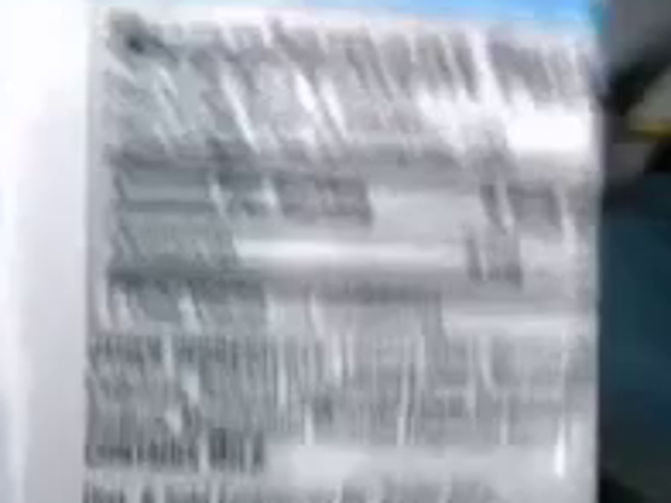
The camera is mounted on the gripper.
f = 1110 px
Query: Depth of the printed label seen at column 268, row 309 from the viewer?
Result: 0.077 metres
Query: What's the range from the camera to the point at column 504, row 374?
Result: 0.083 metres
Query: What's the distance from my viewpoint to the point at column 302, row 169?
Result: 0.078 metres
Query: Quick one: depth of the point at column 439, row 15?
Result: 0.083 metres
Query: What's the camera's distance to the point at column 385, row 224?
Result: 0.080 metres
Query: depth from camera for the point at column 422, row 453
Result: 0.080 metres
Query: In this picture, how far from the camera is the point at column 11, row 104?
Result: 0.073 metres
